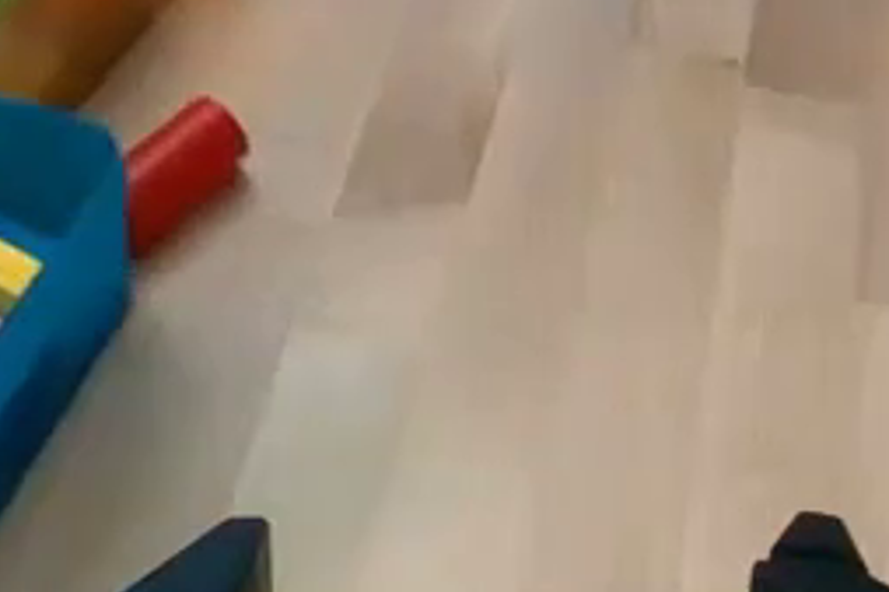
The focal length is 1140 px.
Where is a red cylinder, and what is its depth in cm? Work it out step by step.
Pixel: (187, 159)
Opposite edges: (145, 137), (201, 208)
Size in pixels = sqrt((201 - 145)**2 + (208 - 137)**2) = 90 px
Real size ~ 3.3 cm
Distance from the camera = focal length * real size / size in pixels = 1140 * 3.3 / 90 = 41.8 cm
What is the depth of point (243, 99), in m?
0.460
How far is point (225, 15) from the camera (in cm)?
48.8
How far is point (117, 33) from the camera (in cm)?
46.6
